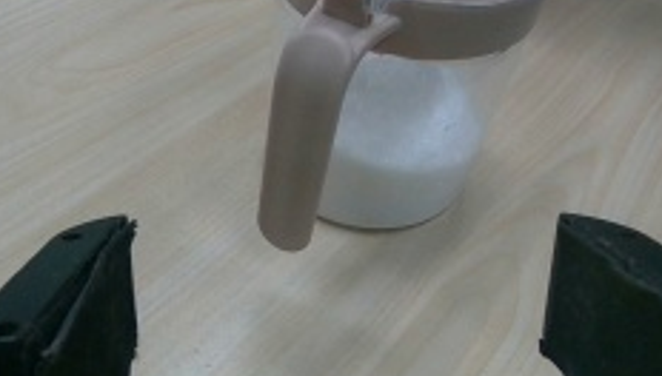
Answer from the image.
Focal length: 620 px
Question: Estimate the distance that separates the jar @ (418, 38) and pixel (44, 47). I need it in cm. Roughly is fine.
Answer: 19 centimetres.

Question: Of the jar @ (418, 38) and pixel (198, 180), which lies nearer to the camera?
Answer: The jar @ (418, 38).

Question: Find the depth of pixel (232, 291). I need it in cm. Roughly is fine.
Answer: 20 centimetres.

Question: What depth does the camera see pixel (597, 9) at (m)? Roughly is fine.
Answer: 0.36 metres.

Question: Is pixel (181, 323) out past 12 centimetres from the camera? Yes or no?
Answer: Yes.

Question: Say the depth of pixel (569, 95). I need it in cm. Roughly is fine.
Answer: 30 centimetres.

